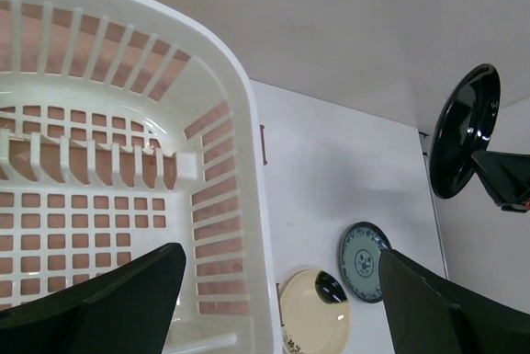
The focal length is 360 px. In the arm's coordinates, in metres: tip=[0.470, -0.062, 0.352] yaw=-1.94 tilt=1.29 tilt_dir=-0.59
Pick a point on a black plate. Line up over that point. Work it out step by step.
Black plate: pixel (466, 121)
Going straight down, the gripper lands at: (103, 302)
Offset right in the picture ~ 0.293 m
Offset up in the picture ~ 0.205 m
Picture right, in the arm's axes = (cos(yaw), sin(yaw)) = (cos(-1.94), sin(-1.94)) = (-0.361, -0.933)
Picture up, in the arm's axes = (-sin(yaw), cos(yaw)) = (0.933, -0.361)
Move = offset right * picture right + offset up * picture up = 0.293 * (-0.361, -0.933) + 0.205 * (0.933, -0.361) = (0.085, -0.347) m
New position = tip + move = (0.470, -0.062) + (0.085, -0.347) = (0.555, -0.409) m
Distance to move = sqrt(0.085**2 + (-0.347)**2) = 0.357 m
Already lined up (within 0.02 m)? 0.357 >= 0.02, so no
